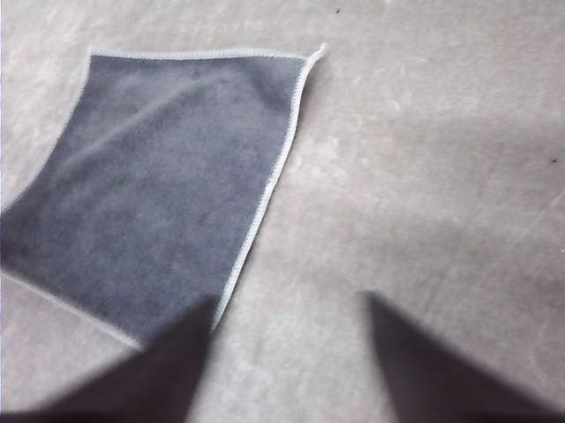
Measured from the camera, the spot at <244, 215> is 10.8 inches away.
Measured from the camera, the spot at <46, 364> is 11.7 inches away.
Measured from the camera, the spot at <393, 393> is 3.9 inches away.
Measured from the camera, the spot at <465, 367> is 3.2 inches away.
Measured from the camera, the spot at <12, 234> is 13.7 inches away.
